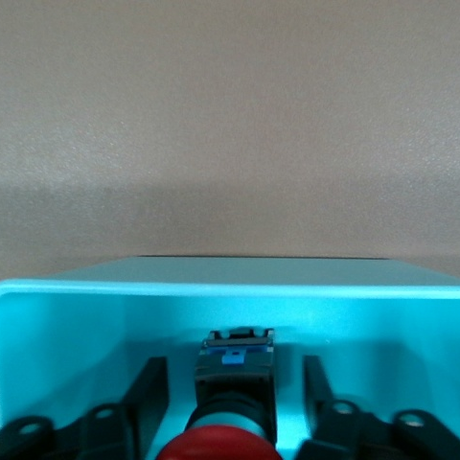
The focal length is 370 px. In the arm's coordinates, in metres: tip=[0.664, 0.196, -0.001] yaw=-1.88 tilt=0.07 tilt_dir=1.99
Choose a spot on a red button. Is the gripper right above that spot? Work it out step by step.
Red button: pixel (233, 402)
Going straight down, the gripper lands at: (236, 369)
Gap right in the picture ~ 0.006 m
Gap up in the picture ~ 0.020 m, ignoring height (the point only appears below the landing spot because of the viewpoint)
Picture right, in the arm's axes = (cos(yaw), sin(yaw)) = (cos(-1.88), sin(-1.88)) = (-0.304, -0.953)
Picture up, in the arm's axes = (-sin(yaw), cos(yaw)) = (0.953, -0.304)
Move = gap right * picture right + gap up * picture up = 0.006 * (-0.304, -0.953) + 0.020 * (0.953, -0.304) = (0.017, -0.012) m
New position = tip + move = (0.664, 0.196) + (0.017, -0.012) = (0.681, 0.184) m
Length of the move = sqrt(0.017**2 + (-0.012)**2) = 0.021 m
Lined up (within 0.02 m)? 0.021 >= 0.02, so no
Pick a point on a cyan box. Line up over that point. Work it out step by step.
Cyan box: pixel (256, 292)
Going straight down, the gripper lands at: (236, 369)
Gap right in the picture ~ 0.014 m
Gap up in the picture ~ 0.057 m
Picture right, in the arm's axes = (cos(yaw), sin(yaw)) = (cos(-1.88), sin(-1.88)) = (-0.304, -0.953)
Picture up, in the arm's axes = (-sin(yaw), cos(yaw)) = (0.953, -0.304)
Move = gap right * picture right + gap up * picture up = 0.014 * (-0.304, -0.953) + 0.057 * (0.953, -0.304) = (0.050, -0.031) m
New position = tip + move = (0.664, 0.196) + (0.050, -0.031) = (0.714, 0.165) m
Length of the move = sqrt(0.050**2 + (-0.031)**2) = 0.059 m
Lined up before moving (within 0.02 m)? 0.059 >= 0.02, so no
